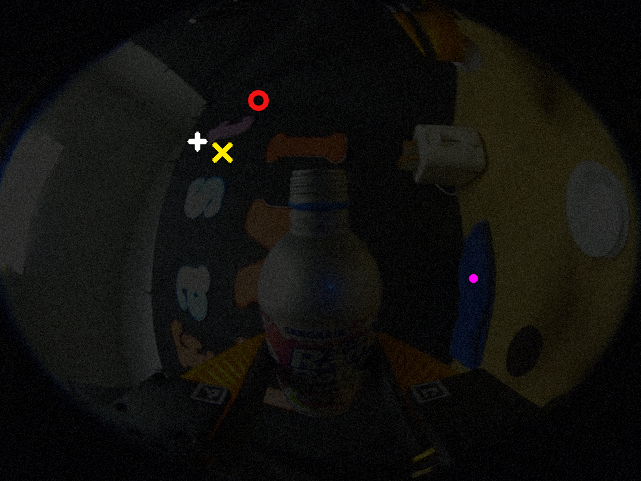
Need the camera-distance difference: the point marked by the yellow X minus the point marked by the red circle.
roughly 15 cm
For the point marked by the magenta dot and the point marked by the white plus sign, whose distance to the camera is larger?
the point marked by the white plus sign
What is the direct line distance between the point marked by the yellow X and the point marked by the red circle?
roughly 30 cm
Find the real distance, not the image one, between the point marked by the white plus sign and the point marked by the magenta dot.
roughly 126 cm
